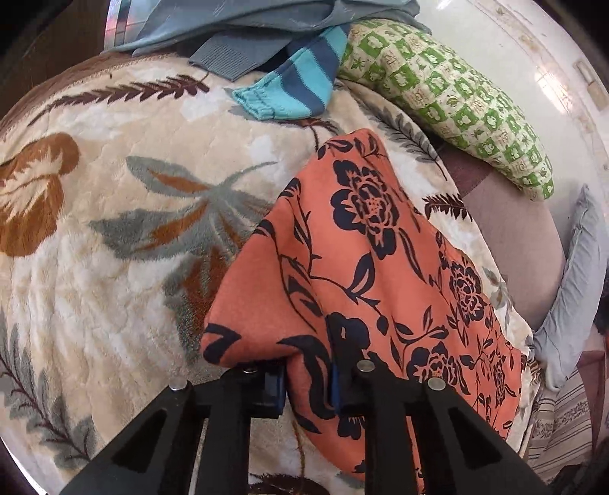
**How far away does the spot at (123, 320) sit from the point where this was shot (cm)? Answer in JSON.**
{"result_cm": 9.3}

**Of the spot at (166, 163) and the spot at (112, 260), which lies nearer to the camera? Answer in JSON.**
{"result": "spot at (112, 260)"}

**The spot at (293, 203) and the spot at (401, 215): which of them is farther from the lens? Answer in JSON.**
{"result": "spot at (401, 215)"}

